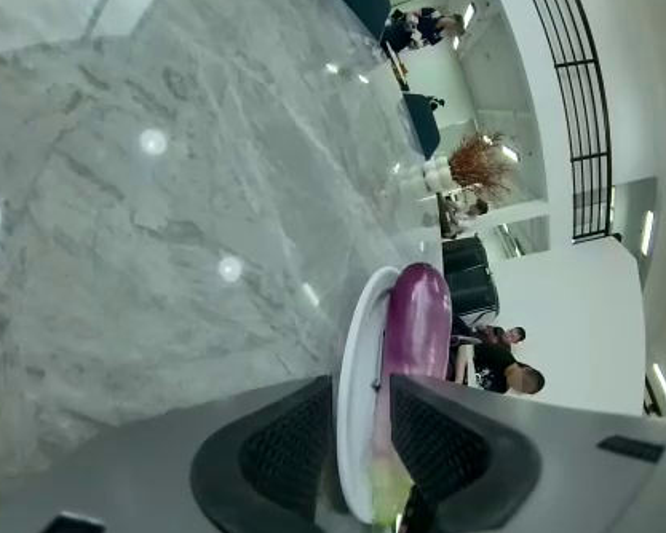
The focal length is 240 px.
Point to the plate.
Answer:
(361, 372)

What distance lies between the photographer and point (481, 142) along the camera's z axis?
557 mm

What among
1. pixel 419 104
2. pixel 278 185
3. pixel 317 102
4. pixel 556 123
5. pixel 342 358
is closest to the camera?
pixel 278 185

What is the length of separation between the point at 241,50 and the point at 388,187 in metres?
0.226

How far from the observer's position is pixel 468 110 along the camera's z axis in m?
5.463

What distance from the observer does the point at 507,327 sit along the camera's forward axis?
2.697 m

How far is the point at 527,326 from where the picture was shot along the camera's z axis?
2550 millimetres

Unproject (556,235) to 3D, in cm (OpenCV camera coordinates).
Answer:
(389.5, -53.5, 318.4)

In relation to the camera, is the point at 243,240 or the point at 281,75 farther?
the point at 281,75

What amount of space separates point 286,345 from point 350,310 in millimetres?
62

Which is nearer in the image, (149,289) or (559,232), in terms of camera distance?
(149,289)

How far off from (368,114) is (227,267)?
298 millimetres

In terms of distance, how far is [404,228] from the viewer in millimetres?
319

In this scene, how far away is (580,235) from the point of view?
3061mm

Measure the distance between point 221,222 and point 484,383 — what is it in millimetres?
1905

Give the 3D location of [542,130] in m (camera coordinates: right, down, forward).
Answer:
(3.061, -2.055, 2.505)

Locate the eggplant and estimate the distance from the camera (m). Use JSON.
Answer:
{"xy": [419, 318], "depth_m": 0.155}

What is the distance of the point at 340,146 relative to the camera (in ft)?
0.626

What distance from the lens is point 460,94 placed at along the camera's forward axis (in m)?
5.267
